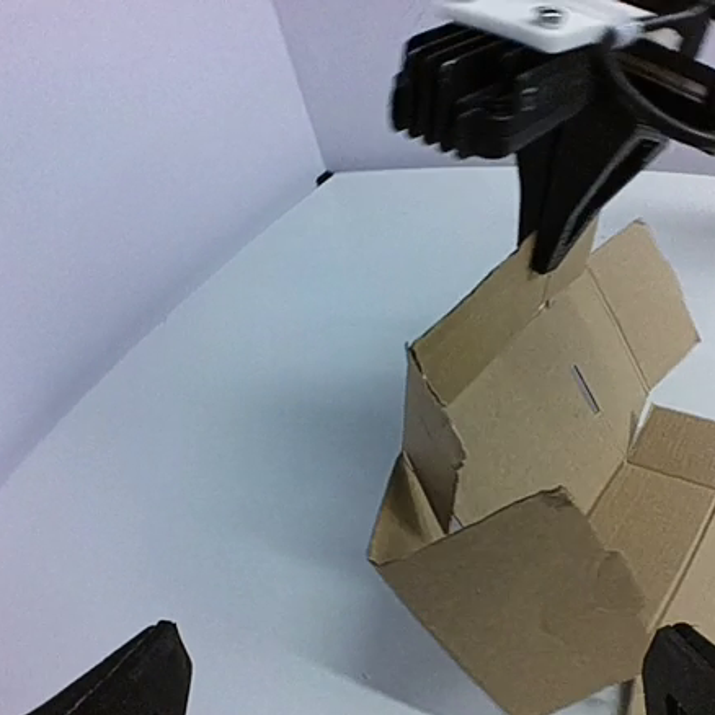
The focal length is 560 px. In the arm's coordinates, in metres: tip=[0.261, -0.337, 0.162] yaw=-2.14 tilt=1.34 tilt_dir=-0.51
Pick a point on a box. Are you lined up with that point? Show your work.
Box: at (541, 506)
Spot straight below the gripper: below the image
Gap right in the image ≈ 0.028 m
Gap up in the image ≈ 0.055 m
Image right, in the arm's axes = (cos(yaw), sin(yaw)) = (cos(-2.14), sin(-2.14)) = (-0.539, -0.842)
Image up, in the arm's axes = (-sin(yaw), cos(yaw)) = (0.842, -0.539)
Move = gap right × image right + gap up × image up = 0.028 × (-0.539, -0.842) + 0.055 × (0.842, -0.539) = (0.031, -0.053) m
New position = tip + move = (0.261, -0.337) + (0.031, -0.053) = (0.292, -0.390) m
Distance to move = √(0.031² + (-0.053)²) = 0.061 m
Lined up (within 0.02 m)? 0.061 ≥ 0.02, so no
